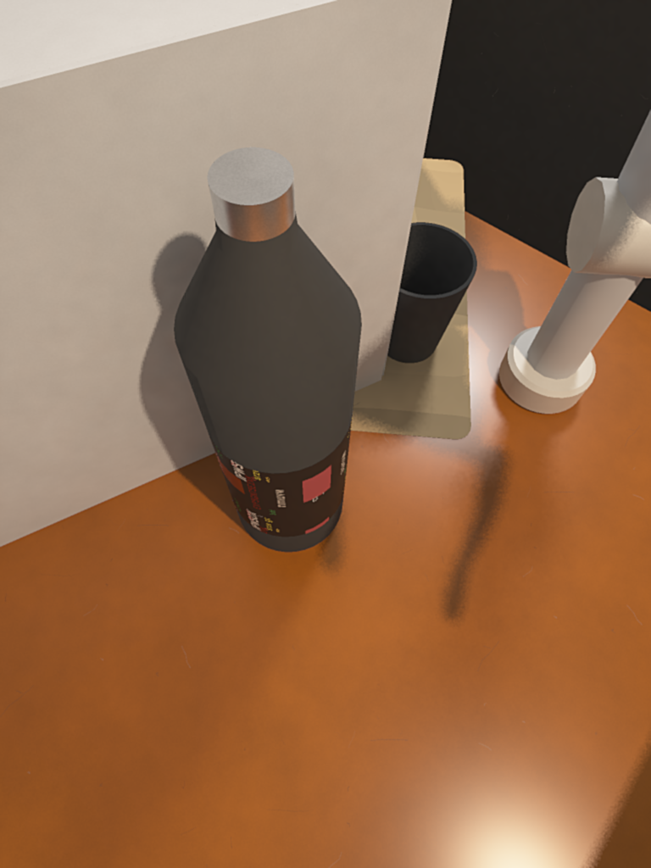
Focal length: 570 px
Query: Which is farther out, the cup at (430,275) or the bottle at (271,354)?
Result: The cup
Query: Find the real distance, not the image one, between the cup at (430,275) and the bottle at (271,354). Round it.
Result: Roughly 32cm
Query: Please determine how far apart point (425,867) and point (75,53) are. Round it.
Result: Roughly 47cm
